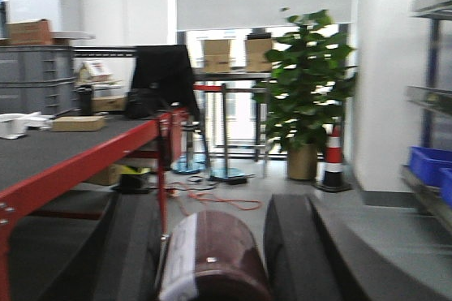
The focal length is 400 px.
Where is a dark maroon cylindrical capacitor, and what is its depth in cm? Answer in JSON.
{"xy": [217, 265], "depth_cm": 8.5}
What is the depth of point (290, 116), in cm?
369.7
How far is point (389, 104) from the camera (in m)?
3.130
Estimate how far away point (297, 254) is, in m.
0.086
